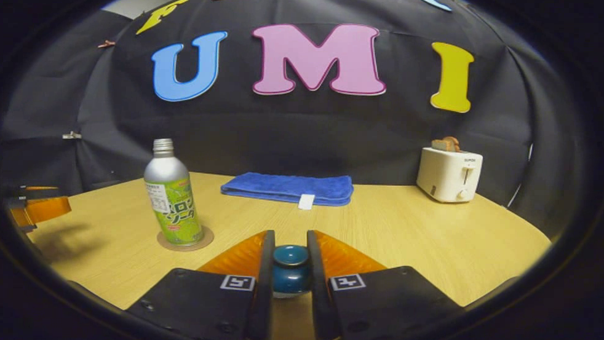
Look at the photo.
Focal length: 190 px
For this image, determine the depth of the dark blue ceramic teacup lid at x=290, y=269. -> The dark blue ceramic teacup lid at x=290, y=269 sits about 10.0 centimeters away.
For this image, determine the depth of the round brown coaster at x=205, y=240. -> The round brown coaster at x=205, y=240 sits about 24.7 centimeters away.
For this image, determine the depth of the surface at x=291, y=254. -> The surface at x=291, y=254 sits about 11.0 centimeters away.
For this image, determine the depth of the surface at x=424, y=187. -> The surface at x=424, y=187 sits about 47.1 centimeters away.
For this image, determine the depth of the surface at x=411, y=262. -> The surface at x=411, y=262 sits about 20.0 centimeters away.
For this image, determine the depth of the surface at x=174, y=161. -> The surface at x=174, y=161 sits about 19.2 centimeters away.
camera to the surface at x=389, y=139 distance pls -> Close to 51.8 centimeters.
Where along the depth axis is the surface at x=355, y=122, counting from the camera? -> Depth: 50.8 centimeters.
